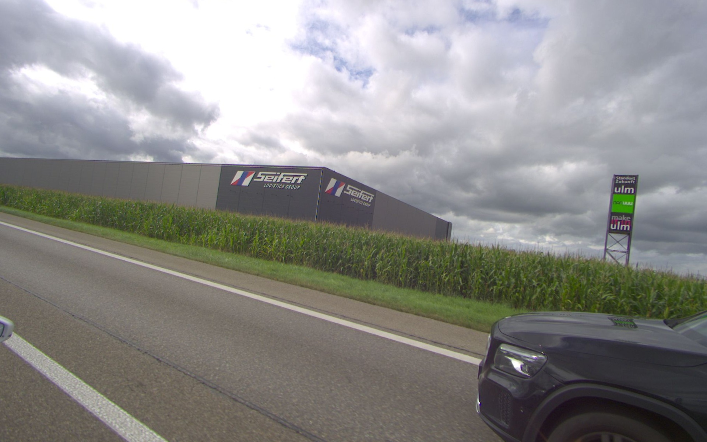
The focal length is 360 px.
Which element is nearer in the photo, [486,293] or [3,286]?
[3,286]

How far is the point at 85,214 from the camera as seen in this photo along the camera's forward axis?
25.2m

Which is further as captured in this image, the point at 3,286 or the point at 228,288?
the point at 228,288

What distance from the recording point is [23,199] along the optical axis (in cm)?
3139

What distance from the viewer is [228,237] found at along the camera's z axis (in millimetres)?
17652

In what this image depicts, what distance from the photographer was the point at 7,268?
6.86 m

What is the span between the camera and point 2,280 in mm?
5931

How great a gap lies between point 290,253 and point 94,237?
783 centimetres

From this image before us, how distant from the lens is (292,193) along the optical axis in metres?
76.1

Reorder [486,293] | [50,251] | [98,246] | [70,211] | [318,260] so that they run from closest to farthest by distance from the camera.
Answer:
[50,251], [98,246], [486,293], [318,260], [70,211]

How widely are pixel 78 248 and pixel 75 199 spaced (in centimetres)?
2389

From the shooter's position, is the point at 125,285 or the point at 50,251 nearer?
the point at 125,285

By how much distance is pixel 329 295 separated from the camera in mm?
8847

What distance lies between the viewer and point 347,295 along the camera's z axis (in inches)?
353

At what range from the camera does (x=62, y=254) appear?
9.24 metres

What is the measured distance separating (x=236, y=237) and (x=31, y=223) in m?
9.89

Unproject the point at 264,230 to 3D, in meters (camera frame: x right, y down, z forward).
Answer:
(-4.50, -0.01, 18.03)

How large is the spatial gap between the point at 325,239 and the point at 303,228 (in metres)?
1.14

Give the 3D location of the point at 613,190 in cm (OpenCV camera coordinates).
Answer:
(5224, -778, 7350)

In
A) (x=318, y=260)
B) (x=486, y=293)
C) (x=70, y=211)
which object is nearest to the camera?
(x=486, y=293)

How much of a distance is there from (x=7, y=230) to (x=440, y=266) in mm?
15342

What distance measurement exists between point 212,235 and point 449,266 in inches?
476

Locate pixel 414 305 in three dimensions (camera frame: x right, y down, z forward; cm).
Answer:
(136, 165, 837)
